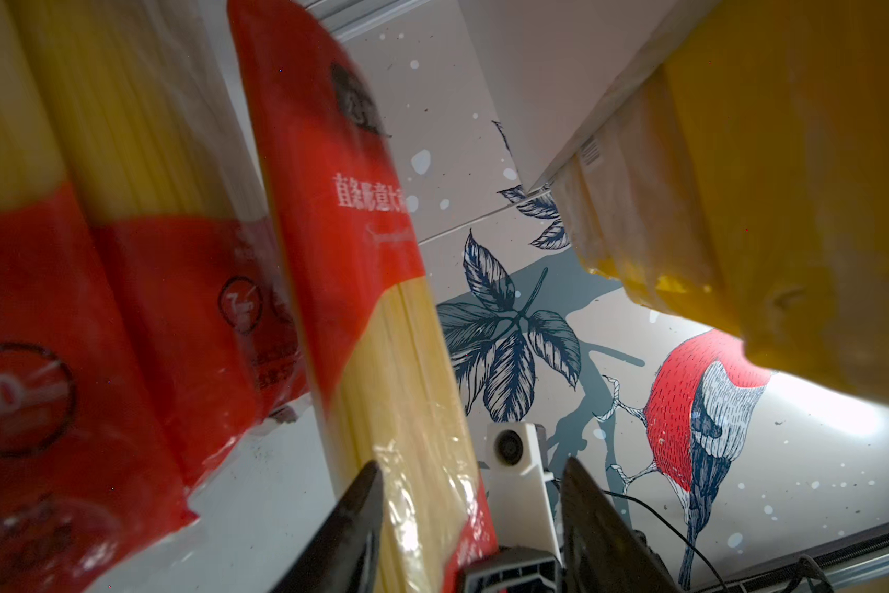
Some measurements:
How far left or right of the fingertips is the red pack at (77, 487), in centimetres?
Left by 8.2 cm.
